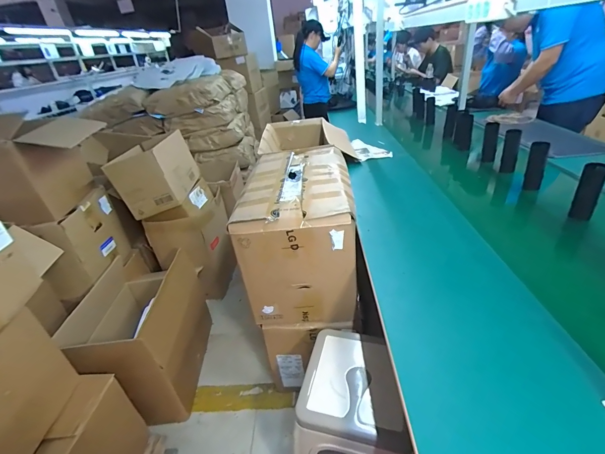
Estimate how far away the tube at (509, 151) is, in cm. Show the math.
Edge pixels: (514, 129), (506, 173)
Real span ≈ 19.1 cm
Span in the image = √((514 - 506)² + (173 - 129)²) = 45 px
Focal length ≈ 310 px
Distance from the camera = focal length × real span / span in the image = 310 × 19.1 / 45 = 131.6 cm
